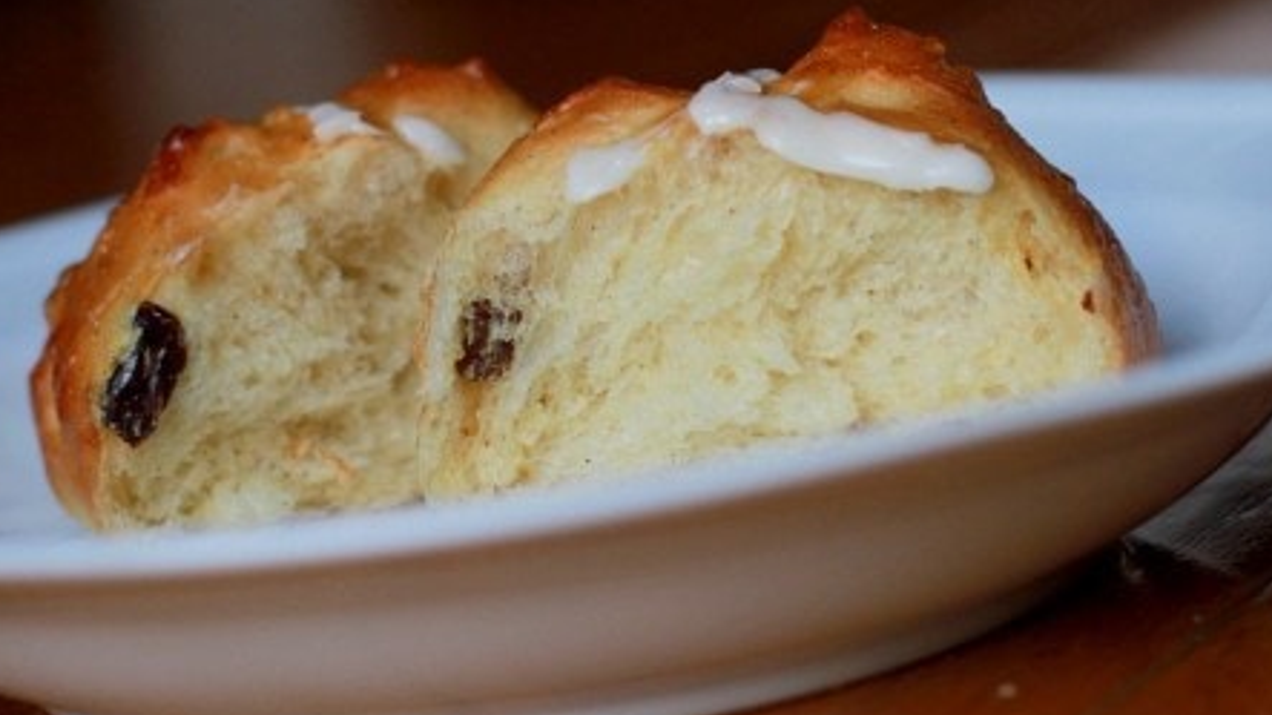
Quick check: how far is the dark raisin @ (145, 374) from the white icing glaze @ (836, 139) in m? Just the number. 0.083
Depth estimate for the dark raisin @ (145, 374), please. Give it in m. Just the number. 0.406
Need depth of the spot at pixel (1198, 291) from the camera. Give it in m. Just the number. 0.407
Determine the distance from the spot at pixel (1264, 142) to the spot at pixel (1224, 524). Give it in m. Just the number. 0.071
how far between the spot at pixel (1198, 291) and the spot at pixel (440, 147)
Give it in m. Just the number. 0.080
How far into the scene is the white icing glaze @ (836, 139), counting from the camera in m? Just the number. 0.363
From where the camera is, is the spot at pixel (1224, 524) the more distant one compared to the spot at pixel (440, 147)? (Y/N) N
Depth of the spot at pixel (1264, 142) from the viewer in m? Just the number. 0.424
